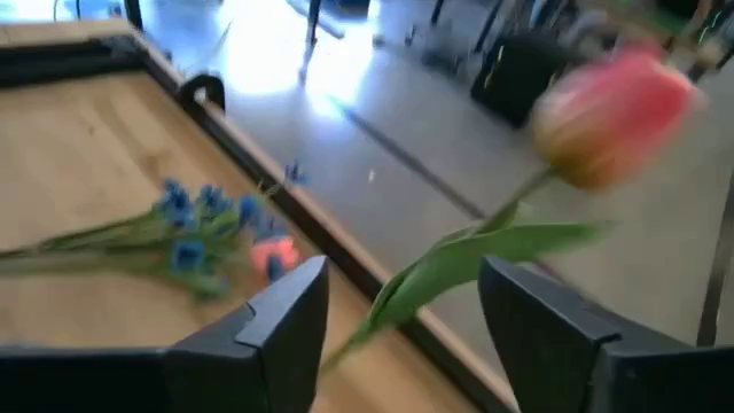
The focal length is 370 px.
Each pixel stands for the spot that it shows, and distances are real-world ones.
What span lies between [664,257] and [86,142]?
272.2cm

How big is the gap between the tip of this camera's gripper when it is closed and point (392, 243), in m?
1.576

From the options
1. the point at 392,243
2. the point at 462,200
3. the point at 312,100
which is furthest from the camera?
the point at 312,100

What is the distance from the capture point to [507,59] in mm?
2640

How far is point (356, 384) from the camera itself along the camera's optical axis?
0.332 meters

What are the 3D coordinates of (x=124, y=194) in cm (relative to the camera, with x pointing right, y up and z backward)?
(-27.3, 1.4, -40.2)

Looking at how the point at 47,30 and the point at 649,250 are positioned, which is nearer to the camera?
the point at 47,30

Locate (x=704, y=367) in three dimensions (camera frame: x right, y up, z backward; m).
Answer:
(0.036, -0.018, -0.041)

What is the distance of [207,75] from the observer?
53.2 centimetres

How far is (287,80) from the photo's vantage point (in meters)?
2.386

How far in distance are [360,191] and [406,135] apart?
64.9 cm

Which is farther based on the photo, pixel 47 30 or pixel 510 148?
pixel 510 148

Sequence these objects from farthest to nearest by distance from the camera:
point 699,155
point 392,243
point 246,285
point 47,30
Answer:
point 699,155 > point 392,243 > point 47,30 > point 246,285

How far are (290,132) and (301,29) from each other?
4.574 ft

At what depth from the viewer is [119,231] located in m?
0.345

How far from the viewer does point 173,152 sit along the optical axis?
1.527 ft

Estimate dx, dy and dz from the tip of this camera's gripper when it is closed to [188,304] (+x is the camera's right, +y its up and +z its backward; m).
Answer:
(-0.181, -0.071, -0.230)

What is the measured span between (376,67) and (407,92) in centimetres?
35.8

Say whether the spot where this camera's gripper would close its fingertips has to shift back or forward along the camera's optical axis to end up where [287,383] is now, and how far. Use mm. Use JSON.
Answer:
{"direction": "back", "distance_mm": 39}

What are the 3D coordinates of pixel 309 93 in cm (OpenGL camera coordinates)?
(-41.4, 71.6, -235.1)

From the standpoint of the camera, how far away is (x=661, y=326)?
5.822 ft

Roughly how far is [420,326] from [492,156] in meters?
2.222

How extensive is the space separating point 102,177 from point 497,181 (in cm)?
211.0

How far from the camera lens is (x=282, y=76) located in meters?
2.406

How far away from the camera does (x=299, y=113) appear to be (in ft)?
7.137

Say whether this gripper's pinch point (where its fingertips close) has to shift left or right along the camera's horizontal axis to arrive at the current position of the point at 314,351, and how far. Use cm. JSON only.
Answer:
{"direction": "left", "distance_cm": 2.5}

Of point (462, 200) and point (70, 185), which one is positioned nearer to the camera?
point (70, 185)
